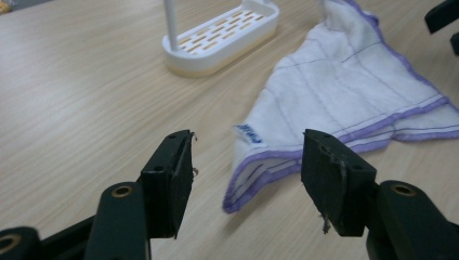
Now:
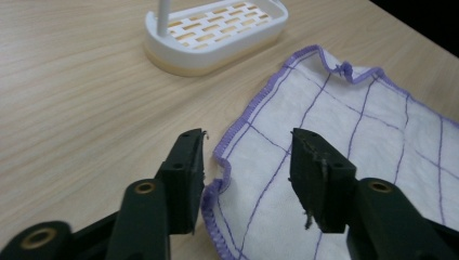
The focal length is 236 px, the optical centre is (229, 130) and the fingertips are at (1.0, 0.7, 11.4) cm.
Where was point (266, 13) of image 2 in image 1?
[262, 15]
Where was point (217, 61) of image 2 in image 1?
[221, 61]
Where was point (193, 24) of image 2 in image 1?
[200, 37]
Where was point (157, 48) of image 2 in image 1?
[173, 60]
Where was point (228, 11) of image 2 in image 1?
[228, 21]
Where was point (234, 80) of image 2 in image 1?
[238, 73]
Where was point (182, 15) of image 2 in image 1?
[191, 33]
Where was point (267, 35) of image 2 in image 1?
[263, 31]
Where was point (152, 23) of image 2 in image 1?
[166, 43]
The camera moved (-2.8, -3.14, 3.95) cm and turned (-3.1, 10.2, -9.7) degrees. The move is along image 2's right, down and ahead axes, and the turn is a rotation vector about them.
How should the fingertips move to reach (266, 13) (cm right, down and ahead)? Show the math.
Match in image 1: (262, 15)
Lens distortion: small
Without the rotation = (262, 15) rotated by (3.1, -10.2, 9.7) degrees = (240, 5)
Disparity in x = 240 - 266 = -26 px
Pixels from centre = 240 - 229 = 11 px
Depth = (focal length * move right - pixels from centre * move ahead) / disparity = (236 * (-2.8) - 11 * 3.95) / (-26) = (-660.8 - 43.45) / (-26) = -704.25 / (-26) = 27.1 cm
Right of the camera = (x - centre x) * depth / focal length = (266 - 229) * 27.1 / 236 = 4.2 cm
Down from the camera = (y - centre y) * depth / focal length = (13 - 130) * 27.1 / 236 = -13.4 cm
Offset = (right, down, depth) - fingertips = (4.2, -13.4, 27.1) - (1.0, 0.7, 11.4) = (3.2, -14.1, 15.7) cm
Is that point where the fingertips would close? no
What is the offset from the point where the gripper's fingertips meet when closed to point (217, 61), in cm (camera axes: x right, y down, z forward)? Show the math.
Match in image 1: (221, 61)
Lens distortion: small
Without the rotation = (221, 61) rotated by (3.1, -10.2, 9.7) degrees = (191, 42)
Disparity in x = 191 - 217 = -26 px
Pixels from centre = 191 - 229 = -38 px
Depth = (focal length * move right - pixels from centre * move ahead) / disparity = (236 * (-2.8) - (-38) * 3.95) / (-26) = (-660.8 - (-150.1)) / (-26) = -510.7 / (-26) = 19.6 cm
Right of the camera = (x - centre x) * depth / focal length = (217 - 229) * 19.6 / 236 = -1.0 cm
Down from the camera = (y - centre y) * depth / focal length = (61 - 130) * 19.6 / 236 = -5.7 cm
Offset = (right, down, depth) - fingertips = (-1.0, -5.7, 19.6) - (1.0, 0.7, 11.4) = (-2.0, -6.4, 8.2) cm
Is that point where the fingertips would close? no
